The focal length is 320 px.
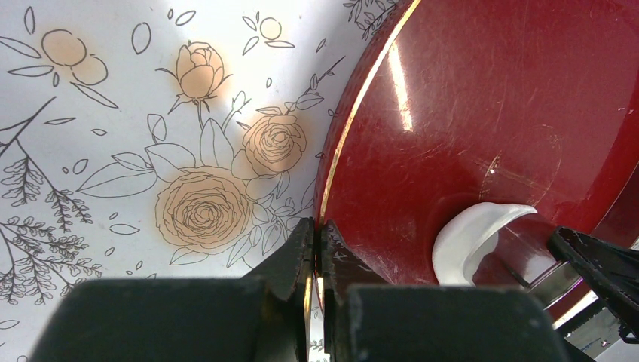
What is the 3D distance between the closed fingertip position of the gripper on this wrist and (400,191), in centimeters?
4.9

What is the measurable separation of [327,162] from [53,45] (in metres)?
0.094

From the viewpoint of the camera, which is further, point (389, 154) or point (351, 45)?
point (389, 154)

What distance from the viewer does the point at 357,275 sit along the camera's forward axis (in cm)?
8.3

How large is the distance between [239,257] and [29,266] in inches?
3.04

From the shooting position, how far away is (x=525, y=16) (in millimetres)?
150

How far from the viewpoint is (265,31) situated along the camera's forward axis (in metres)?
0.116

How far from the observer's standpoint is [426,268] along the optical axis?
20.4 cm

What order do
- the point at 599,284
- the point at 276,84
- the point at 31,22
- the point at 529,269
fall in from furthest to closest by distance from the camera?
1. the point at 529,269
2. the point at 599,284
3. the point at 276,84
4. the point at 31,22

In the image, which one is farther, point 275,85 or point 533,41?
point 533,41

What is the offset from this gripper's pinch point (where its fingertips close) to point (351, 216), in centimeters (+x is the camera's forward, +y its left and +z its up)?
(1.0, -1.7, 0.3)

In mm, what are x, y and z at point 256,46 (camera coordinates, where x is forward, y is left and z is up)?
(117, 23, 50)

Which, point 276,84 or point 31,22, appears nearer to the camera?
point 31,22

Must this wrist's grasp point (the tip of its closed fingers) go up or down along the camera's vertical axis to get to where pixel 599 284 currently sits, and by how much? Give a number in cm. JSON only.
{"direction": "down", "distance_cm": 2.8}

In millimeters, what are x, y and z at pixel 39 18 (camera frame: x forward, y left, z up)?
(91, 80, 47)

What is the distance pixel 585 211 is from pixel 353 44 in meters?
0.228

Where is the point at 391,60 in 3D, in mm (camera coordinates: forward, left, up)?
(133, -29, 51)

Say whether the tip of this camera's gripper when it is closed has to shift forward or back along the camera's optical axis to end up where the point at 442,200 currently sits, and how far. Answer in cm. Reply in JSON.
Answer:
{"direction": "forward", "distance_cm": 3.3}

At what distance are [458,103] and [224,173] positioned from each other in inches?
4.51

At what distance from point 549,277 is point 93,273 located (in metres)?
0.230

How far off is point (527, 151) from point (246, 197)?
0.167 meters

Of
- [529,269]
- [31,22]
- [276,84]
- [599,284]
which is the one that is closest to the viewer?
[31,22]

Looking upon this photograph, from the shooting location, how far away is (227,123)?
0.124 m

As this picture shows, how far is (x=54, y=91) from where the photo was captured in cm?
9.9

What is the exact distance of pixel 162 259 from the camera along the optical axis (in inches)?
5.41

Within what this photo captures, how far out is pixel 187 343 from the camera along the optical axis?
0.030 m

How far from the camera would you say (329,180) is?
5.01 inches
